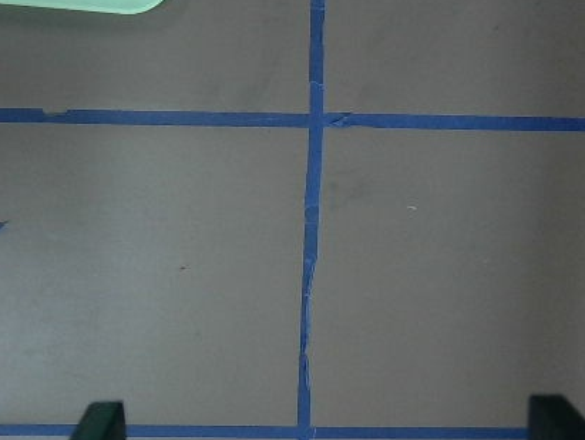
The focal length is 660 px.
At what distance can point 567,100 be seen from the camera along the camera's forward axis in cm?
46.4

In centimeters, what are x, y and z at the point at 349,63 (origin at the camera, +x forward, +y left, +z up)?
(45.0, -3.9, 10.8)

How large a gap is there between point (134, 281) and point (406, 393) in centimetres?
22.0

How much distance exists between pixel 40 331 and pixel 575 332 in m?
0.40

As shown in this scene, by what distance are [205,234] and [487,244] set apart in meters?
0.20

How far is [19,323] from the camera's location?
0.48 m

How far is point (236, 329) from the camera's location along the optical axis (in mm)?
491

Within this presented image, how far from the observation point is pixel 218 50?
0.44 m

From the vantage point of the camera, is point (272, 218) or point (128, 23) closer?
point (128, 23)

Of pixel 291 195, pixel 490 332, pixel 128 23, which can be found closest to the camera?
pixel 128 23

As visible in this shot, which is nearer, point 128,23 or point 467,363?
point 128,23

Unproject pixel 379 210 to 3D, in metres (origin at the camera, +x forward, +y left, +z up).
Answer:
(0.476, -0.062, 0.007)

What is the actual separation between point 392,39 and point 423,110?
5.4cm

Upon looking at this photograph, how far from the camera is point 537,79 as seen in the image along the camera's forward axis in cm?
45.9

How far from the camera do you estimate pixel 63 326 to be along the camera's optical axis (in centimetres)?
48.4

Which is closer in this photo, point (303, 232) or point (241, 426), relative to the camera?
point (303, 232)

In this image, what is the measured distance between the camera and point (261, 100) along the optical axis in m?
0.45

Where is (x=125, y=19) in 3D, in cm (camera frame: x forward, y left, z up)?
(43.6, 11.3, 13.6)

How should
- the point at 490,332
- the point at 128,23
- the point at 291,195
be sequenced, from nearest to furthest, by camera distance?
the point at 128,23, the point at 291,195, the point at 490,332

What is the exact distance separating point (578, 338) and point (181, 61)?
35.5 cm

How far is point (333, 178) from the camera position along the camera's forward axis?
0.47m

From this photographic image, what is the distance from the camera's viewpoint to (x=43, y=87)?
44.4cm

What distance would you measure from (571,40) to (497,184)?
0.363ft
